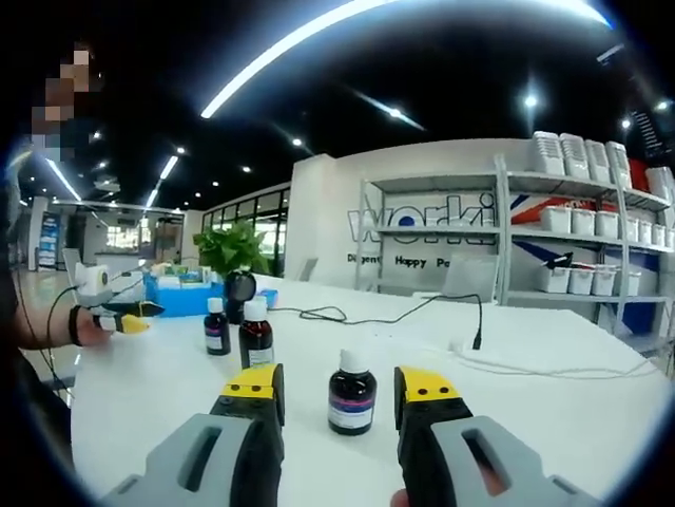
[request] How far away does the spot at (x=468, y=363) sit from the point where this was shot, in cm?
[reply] 32.5 centimetres
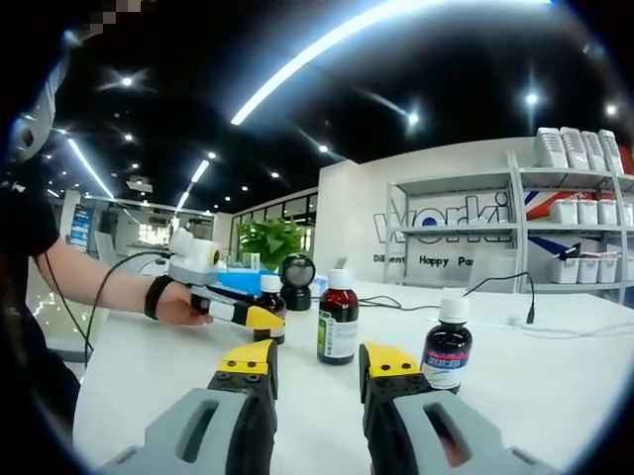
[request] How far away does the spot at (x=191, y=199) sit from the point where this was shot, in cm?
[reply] 555.8 centimetres
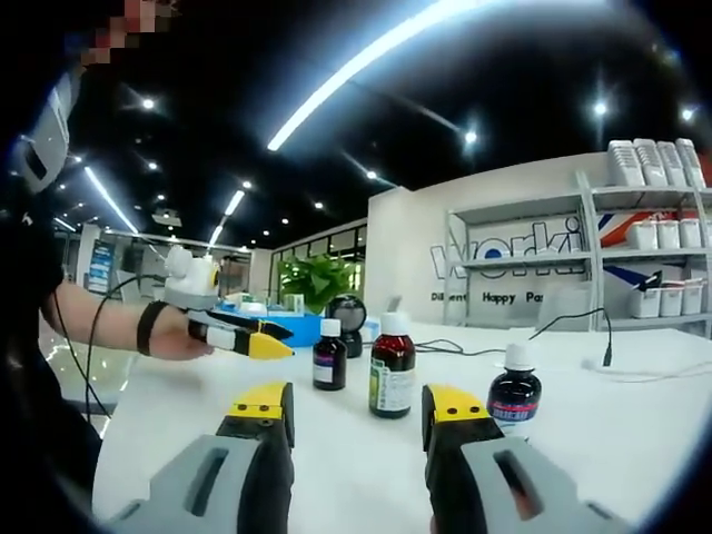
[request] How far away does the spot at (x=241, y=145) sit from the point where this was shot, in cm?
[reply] 252.7 centimetres
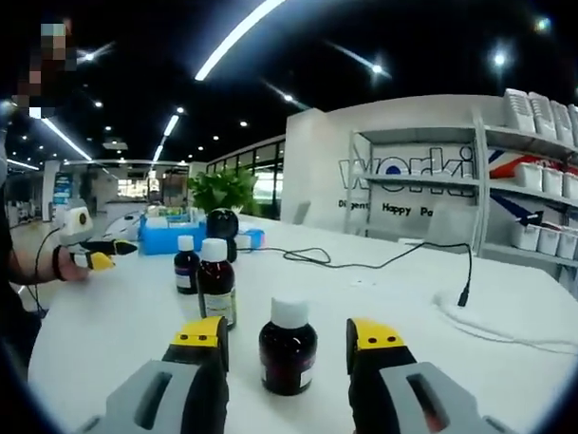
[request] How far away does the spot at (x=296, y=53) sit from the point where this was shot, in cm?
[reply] 194.8 centimetres
